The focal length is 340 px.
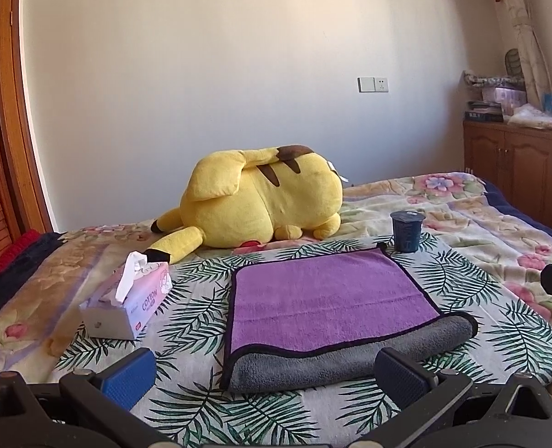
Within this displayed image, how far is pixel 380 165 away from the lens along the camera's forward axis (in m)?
1.809

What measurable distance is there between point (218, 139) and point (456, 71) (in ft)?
4.704

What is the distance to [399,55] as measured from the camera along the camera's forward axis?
1.636 metres

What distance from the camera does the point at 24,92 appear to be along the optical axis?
1.434m

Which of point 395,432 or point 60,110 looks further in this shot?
point 60,110

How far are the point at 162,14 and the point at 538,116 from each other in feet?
6.265

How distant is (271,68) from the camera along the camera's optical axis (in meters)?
1.615

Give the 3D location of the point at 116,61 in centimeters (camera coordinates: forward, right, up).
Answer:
(150.9, -81.7, 88.5)

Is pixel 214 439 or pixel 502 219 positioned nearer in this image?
pixel 214 439

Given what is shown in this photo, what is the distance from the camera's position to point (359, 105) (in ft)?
5.599

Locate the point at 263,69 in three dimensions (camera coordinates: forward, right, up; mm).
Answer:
(1614, -57, 796)

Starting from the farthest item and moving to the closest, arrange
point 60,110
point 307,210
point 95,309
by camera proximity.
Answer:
point 60,110
point 307,210
point 95,309

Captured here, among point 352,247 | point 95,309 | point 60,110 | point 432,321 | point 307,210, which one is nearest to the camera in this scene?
point 432,321

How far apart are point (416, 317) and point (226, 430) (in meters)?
0.275

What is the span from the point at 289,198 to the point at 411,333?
466 mm

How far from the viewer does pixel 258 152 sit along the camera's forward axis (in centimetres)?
77.6

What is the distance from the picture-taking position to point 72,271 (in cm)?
66.0

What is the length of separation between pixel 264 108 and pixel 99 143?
89.2cm

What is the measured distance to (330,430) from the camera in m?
0.251

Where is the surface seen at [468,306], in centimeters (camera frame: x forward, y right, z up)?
(41.6, 27.4, -10.7)

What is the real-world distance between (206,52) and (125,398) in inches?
69.38

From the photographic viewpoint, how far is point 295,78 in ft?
5.387
